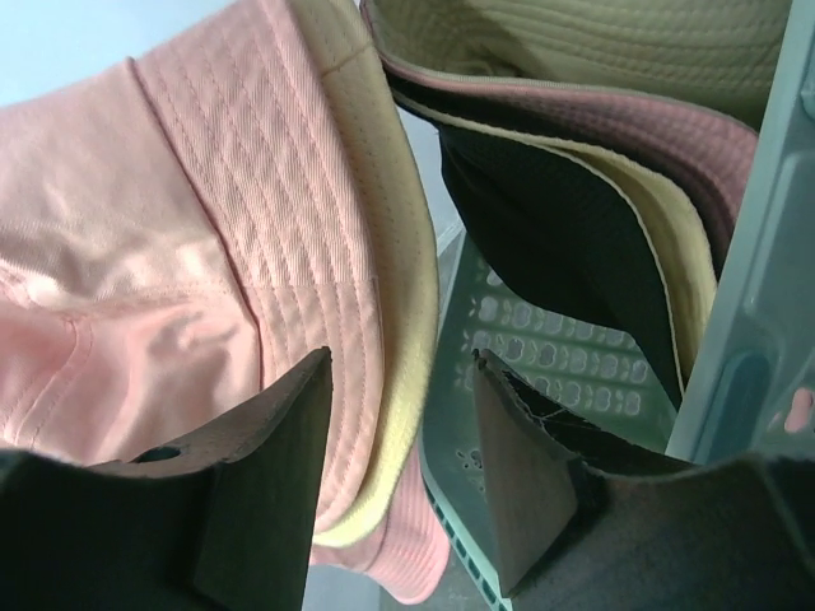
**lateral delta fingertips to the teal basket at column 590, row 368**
My estimate is 119 millimeters right.

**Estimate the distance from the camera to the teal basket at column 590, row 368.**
The depth is 316 millimeters.

